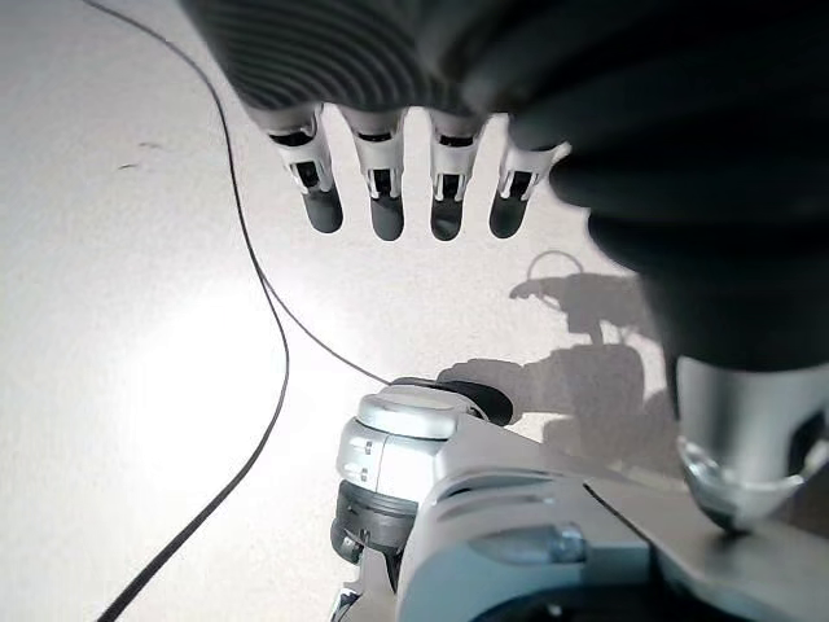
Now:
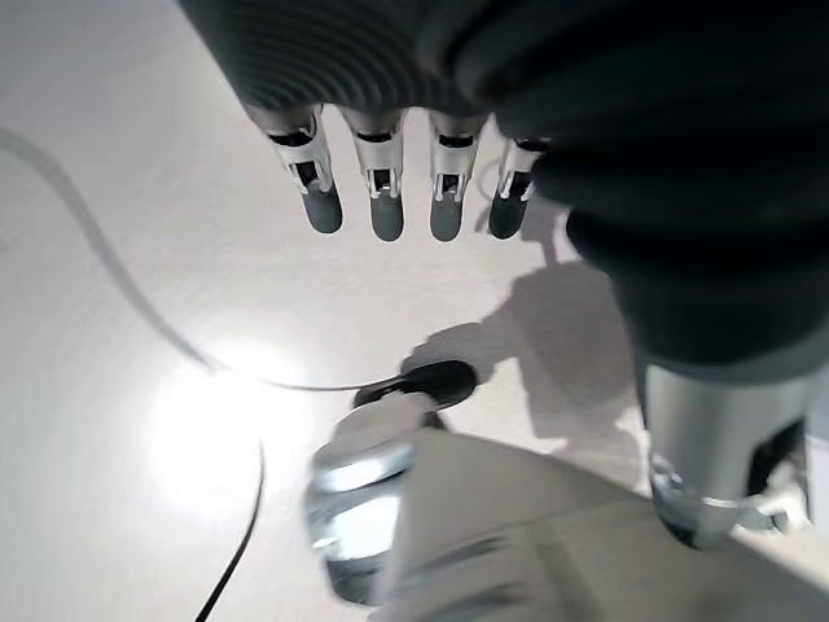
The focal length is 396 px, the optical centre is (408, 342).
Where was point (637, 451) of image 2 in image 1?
hidden
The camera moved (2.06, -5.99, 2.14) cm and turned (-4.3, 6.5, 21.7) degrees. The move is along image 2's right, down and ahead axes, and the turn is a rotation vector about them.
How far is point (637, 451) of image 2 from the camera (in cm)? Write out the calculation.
In image 1: hidden, so can't triangulate
Depth by eye ≈ 70.2 cm
